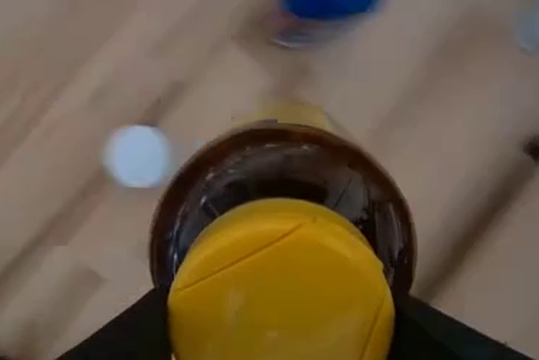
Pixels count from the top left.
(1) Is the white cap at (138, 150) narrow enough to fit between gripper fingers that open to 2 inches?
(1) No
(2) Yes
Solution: 2
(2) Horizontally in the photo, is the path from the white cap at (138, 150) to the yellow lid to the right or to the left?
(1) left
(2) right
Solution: 2
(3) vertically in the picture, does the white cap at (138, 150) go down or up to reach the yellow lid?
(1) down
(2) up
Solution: 1
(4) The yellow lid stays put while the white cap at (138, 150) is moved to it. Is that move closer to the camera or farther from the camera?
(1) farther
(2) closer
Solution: 2
